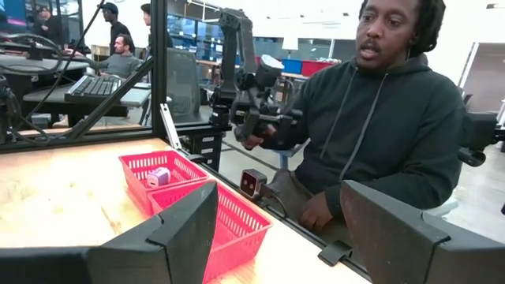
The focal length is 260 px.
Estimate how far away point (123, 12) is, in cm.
283.4
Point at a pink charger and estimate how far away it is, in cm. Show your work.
Location: (158, 177)
Endpoints: (147, 177), (170, 177)
Size in pixels = 170 - 147 = 23 px
Actual size ~ 4.3 cm
Depth = focal length * actual size / size in pixels = 260 * 4.3 / 23 = 48.6 cm
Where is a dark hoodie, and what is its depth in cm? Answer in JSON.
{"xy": [379, 125], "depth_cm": 56.2}
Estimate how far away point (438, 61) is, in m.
3.428
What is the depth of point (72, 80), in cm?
117.8
